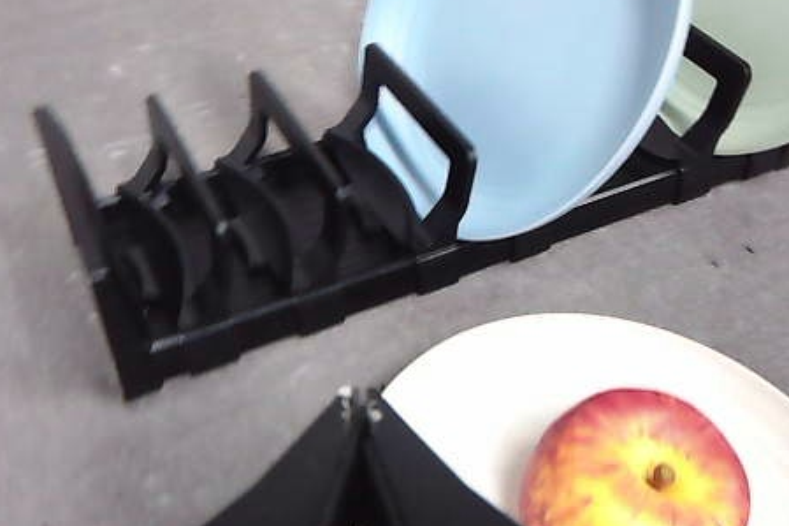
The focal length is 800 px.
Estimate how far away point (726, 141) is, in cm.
43.1
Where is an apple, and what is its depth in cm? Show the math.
Location: (633, 482)
Endpoints: (524, 478), (745, 478)
Size in the image = 745 − 524 = 221 px
Actual size ≈ 7.1 cm
Distance from the camera = focal length × actual size ÷ size in the image = 800 × 7.1 ÷ 221 = 25.7 cm
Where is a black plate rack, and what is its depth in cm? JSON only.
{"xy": [215, 263], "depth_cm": 33.6}
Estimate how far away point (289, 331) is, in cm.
37.3
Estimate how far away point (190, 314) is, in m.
0.35
